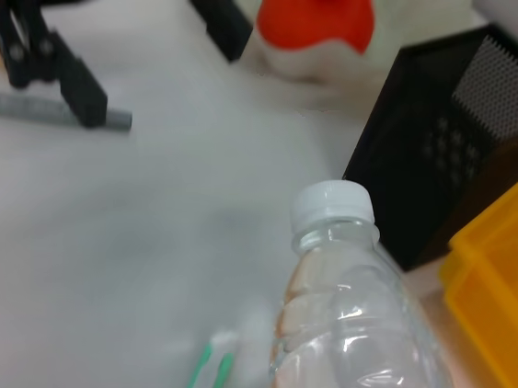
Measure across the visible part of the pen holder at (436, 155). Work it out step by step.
Real size ≈ 14.0 cm
Edge pixels: (393, 256), (498, 27)
Apparent size = √((498 - 393)² + (256 - 27)²) = 252 px
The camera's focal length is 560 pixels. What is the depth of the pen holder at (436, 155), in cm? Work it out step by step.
Distance from the camera = focal length · real size / apparent size = 560 · 14.0 / 252 = 31.1 cm
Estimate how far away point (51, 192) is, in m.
0.339
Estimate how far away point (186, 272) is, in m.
0.318
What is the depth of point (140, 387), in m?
0.276
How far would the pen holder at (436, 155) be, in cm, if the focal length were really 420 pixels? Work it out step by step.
Distance from the camera = focal length · real size / apparent size = 420 · 14.0 / 252 = 23.3 cm
